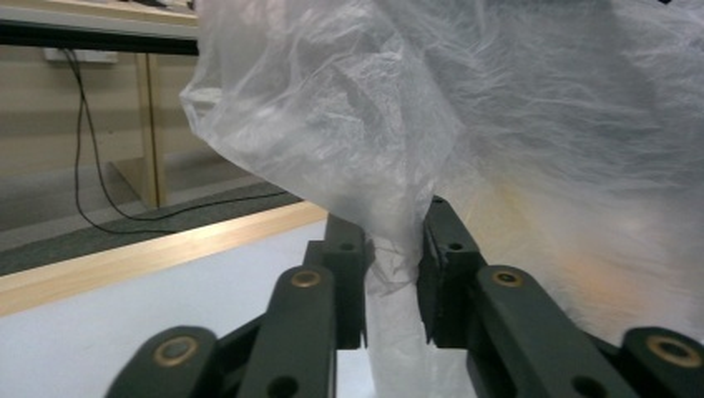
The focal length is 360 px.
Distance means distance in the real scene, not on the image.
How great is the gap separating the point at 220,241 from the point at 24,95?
1.034m

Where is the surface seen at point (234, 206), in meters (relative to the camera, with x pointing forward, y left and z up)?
(1.636, 0.532, -0.032)

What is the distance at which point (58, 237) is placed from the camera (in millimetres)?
1186

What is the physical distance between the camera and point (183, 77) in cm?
129.8

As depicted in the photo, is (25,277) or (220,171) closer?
(25,277)

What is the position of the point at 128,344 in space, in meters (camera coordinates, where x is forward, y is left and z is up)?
(0.262, 0.164, -0.106)

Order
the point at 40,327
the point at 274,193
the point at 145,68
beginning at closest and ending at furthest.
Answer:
the point at 40,327 → the point at 145,68 → the point at 274,193

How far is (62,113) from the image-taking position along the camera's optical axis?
108.4cm

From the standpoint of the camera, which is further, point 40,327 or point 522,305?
point 40,327

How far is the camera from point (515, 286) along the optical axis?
65 millimetres

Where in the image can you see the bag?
[391,266]

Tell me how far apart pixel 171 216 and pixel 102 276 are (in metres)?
1.239

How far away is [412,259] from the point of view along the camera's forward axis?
90 millimetres

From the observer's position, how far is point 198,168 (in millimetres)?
1721

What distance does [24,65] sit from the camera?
3.177 feet

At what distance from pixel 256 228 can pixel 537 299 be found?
1.320 feet

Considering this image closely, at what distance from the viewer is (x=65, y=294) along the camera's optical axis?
0.977 feet

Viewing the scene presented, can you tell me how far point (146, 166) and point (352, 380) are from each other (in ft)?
4.527
